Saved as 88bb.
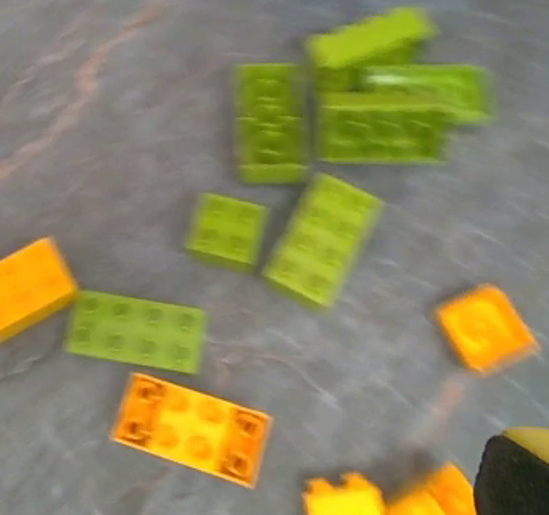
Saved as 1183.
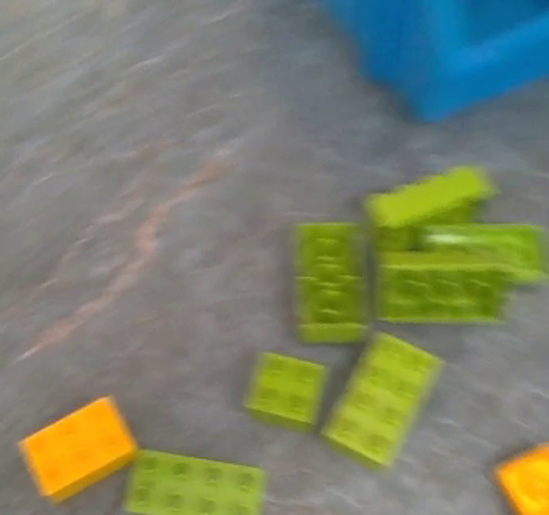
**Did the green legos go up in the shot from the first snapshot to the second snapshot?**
no

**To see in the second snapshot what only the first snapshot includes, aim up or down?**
down

